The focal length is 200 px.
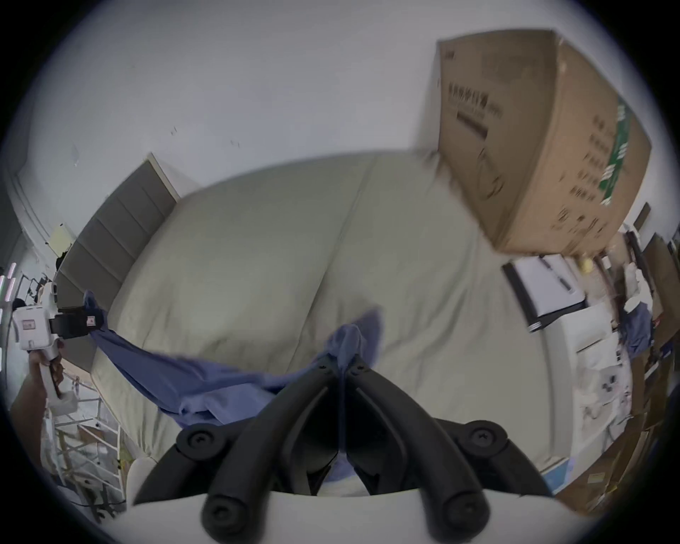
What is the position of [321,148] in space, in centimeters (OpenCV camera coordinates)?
(-8.1, -55.7, 79.4)

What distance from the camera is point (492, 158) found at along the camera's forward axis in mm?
337

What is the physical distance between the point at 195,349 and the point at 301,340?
267 millimetres

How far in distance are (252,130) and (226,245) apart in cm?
59.4

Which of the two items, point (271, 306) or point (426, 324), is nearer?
point (426, 324)

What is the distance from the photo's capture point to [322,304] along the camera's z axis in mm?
384

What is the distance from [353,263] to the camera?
42.8 cm

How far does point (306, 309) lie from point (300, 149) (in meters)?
0.77

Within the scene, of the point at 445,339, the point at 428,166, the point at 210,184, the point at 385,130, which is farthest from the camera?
the point at 210,184

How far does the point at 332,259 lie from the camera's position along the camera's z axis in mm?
444

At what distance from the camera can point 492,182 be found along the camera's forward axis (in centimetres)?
36.5

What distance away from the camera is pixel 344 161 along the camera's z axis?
0.74 metres

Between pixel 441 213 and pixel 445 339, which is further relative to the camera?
pixel 441 213

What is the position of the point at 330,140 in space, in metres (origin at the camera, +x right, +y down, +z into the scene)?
(-0.040, -0.577, 0.760)

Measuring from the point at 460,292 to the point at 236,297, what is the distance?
482 millimetres

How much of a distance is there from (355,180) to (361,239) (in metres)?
0.28

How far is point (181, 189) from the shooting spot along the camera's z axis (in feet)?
3.17

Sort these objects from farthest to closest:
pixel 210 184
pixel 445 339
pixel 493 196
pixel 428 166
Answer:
1. pixel 210 184
2. pixel 428 166
3. pixel 493 196
4. pixel 445 339

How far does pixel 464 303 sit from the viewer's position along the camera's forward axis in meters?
0.33

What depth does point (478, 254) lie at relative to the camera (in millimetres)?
388

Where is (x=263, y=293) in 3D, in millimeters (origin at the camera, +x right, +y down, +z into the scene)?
(-169, 46, 423)

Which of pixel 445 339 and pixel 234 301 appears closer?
pixel 445 339

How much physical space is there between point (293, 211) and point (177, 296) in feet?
1.45
